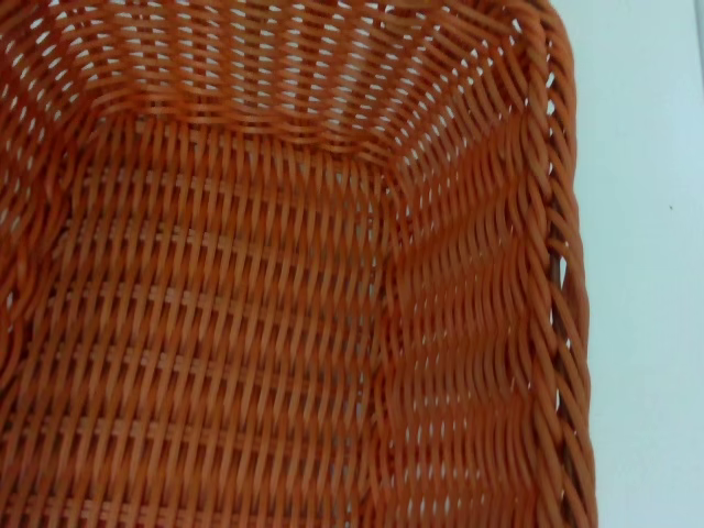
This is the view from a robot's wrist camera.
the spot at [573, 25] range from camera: 40.8 cm
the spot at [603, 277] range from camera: 33.9 cm
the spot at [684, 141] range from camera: 40.1 cm
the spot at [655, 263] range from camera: 35.4 cm
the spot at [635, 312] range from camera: 33.7 cm
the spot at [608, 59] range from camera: 40.6 cm
